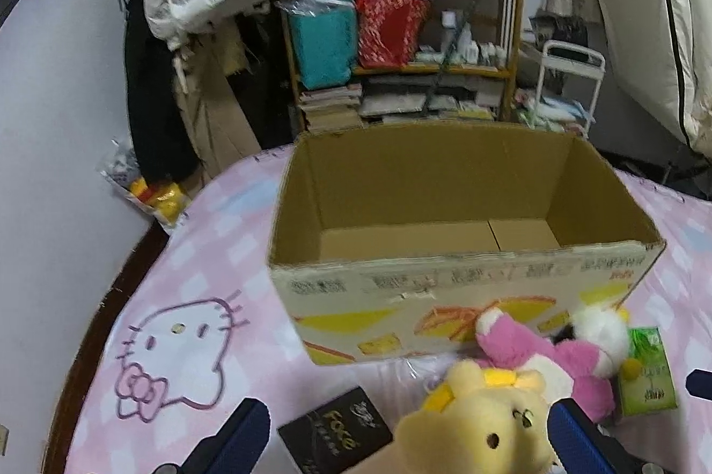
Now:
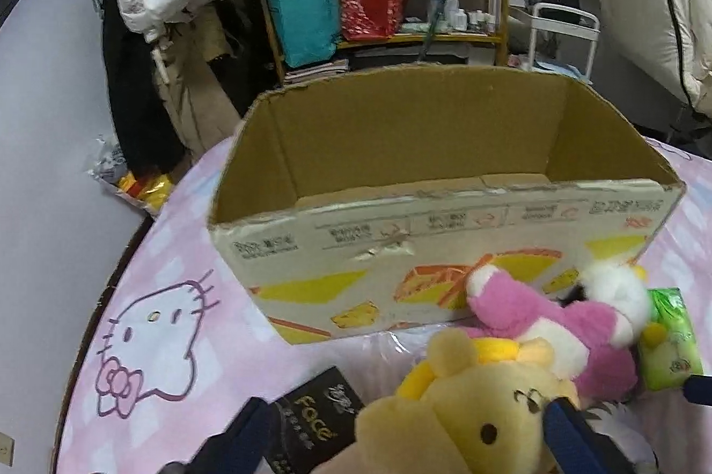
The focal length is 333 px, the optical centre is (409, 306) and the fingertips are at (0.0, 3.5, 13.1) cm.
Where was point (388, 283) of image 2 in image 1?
[411, 319]
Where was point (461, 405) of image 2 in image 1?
[474, 418]
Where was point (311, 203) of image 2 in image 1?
[340, 241]
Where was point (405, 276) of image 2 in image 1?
[426, 315]
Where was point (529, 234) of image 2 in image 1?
[530, 285]
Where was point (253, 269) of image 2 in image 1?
[302, 303]
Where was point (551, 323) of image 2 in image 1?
[544, 358]
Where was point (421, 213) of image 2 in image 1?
[447, 269]
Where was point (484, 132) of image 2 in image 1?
[494, 182]
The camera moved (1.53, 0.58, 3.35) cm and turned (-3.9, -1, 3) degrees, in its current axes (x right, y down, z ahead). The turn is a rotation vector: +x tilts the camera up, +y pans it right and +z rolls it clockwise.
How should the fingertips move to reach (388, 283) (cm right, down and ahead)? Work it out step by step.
Same point in image 1: (411, 319)
Lens distortion: small
With the camera's turn undone = (411, 319) rotated by (3.9, 1, -3) degrees = (417, 296)
Parallax in x = 417 - 388 = 29 px
Pixels from centre = 417 - 409 = 8 px
Depth = (focal length · move right - pixels from centre · move ahead) / parallax = (333 · 1.53 - 8 · 3.35) / 29 = (509.49 - 26.8) / 29 = 482.69 / 29 = 16.6 cm
Right of the camera = (x - centre x) · depth / focal length = (388 - 409) · 16.6 / 333 = -1.0 cm
Down from the camera = (y - centre y) · depth / focal length = (283 - 306) · 16.6 / 333 = -1.1 cm
From the fingertips = (right, down, depth) - fingertips = (-1.0, -1.1, 16.6) - (0.0, 3.5, 13.1) = (-1.0, -4.6, 3.5) cm
Between the fingers? no
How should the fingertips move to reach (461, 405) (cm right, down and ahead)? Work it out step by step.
Same point in image 1: (474, 418)
Lens distortion: too large to triangulate
Estimated depth ≈ 9.8 cm
Right of the camera ≈ 1.6 cm
Down from the camera ≈ 3.1 cm
From the fingertips = (right, down, depth) - fingertips = (1.6, 3.1, 9.8) - (0.0, 3.5, 13.1) = (1.6, -0.4, -3.3) cm
Between the fingers? maybe
